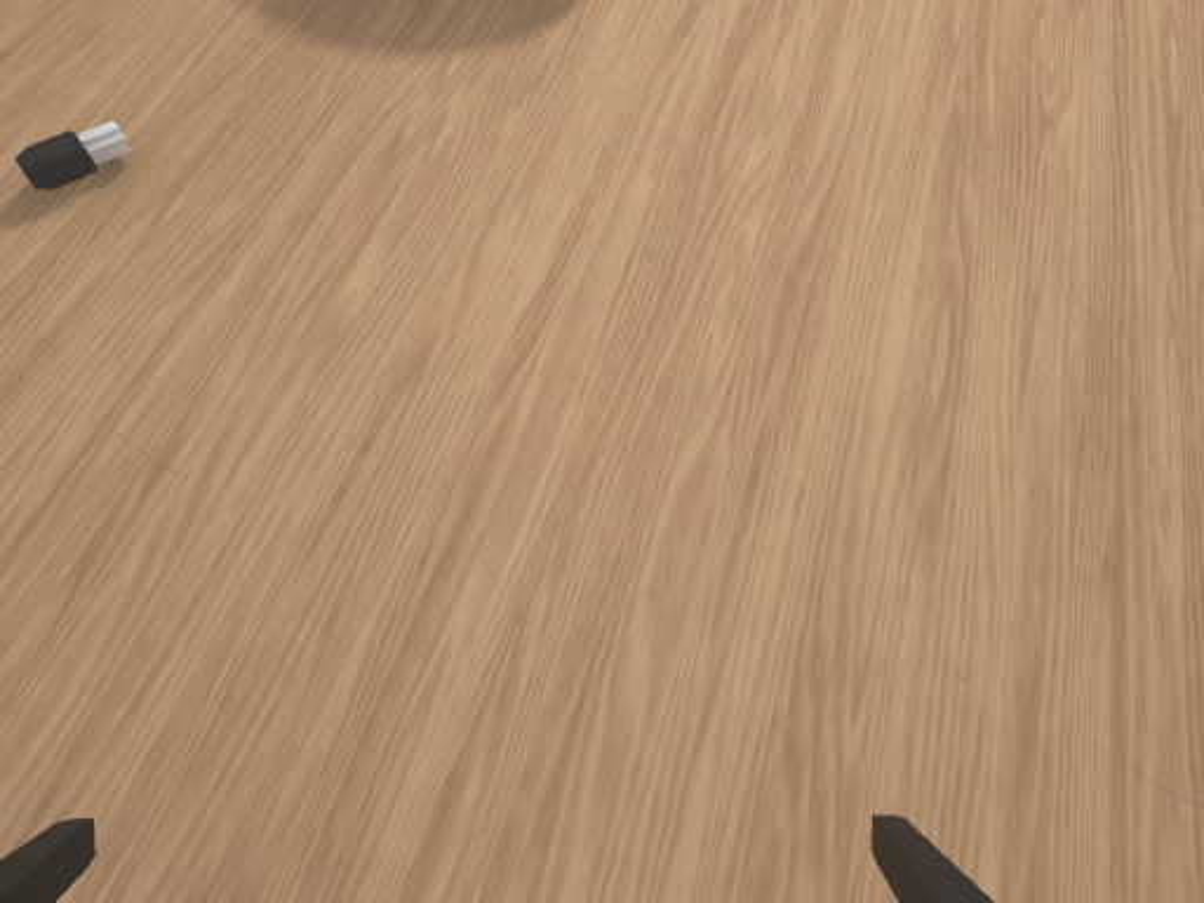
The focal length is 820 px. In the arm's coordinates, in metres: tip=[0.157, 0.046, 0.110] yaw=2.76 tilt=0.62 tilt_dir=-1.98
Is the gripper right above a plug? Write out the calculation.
Plug: pixel (71, 156)
Going straight down, the gripper lands at: (522, 871)
Gap right in the picture ≈ -0.183 m
Gap up in the picture ≈ 0.247 m
Picture right, in the arm's axes = (cos(yaw), sin(yaw)) = (cos(2.76), sin(2.76)) = (-0.928, 0.372)
Picture up, in the arm's axes = (-sin(yaw), cos(yaw)) = (-0.372, -0.928)
Move = gap right × picture right + gap up × picture up = -0.183 × (-0.928, 0.372) + 0.247 × (-0.372, -0.928) = (0.078, -0.297) m
Target = tip + move = (0.157, 0.046) + (0.078, -0.297) = (0.235, -0.251) m
Length of the move = √(0.078² + (-0.297)²) = 0.307 m
Lined up (within 0.02 m)? 0.307 ≥ 0.02, so no
